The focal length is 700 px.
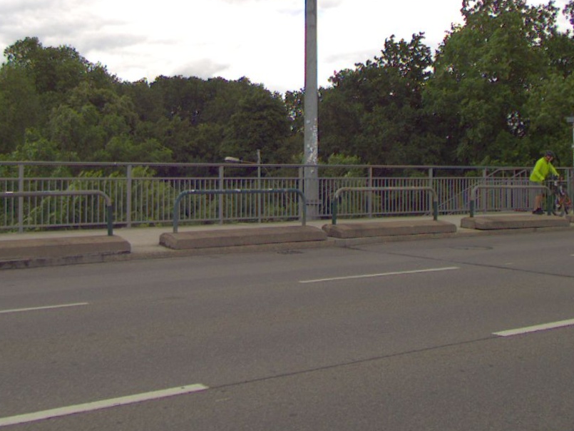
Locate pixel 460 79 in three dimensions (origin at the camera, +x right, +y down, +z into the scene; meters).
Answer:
(10.86, -8.35, 46.22)

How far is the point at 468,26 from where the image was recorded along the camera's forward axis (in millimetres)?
48971

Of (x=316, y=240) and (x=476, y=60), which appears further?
(x=476, y=60)

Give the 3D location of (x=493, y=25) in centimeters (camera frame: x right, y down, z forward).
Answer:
(1346, -1208, 4793)

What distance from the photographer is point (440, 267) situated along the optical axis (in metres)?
10.1

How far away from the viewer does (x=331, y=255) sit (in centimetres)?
1115

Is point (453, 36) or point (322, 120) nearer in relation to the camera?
point (453, 36)

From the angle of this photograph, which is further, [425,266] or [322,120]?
[322,120]

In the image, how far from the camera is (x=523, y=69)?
155ft

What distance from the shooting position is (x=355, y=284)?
27.6 ft

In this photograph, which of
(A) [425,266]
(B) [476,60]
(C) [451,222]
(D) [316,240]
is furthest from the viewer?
(B) [476,60]

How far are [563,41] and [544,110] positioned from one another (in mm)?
14680

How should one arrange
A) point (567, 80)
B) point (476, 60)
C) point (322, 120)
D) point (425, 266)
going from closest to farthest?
point (425, 266), point (567, 80), point (476, 60), point (322, 120)

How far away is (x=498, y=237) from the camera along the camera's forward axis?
1449 centimetres

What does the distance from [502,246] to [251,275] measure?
565cm

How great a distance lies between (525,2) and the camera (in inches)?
1955

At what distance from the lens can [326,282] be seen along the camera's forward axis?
28.0 ft

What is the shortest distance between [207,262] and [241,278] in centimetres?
154

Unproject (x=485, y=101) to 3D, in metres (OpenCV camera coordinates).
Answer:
(12.44, -7.03, 46.57)

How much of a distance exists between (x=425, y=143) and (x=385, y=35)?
1047cm

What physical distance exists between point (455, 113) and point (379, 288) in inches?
1847

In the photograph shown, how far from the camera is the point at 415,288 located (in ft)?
26.7

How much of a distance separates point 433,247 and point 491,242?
1394 mm
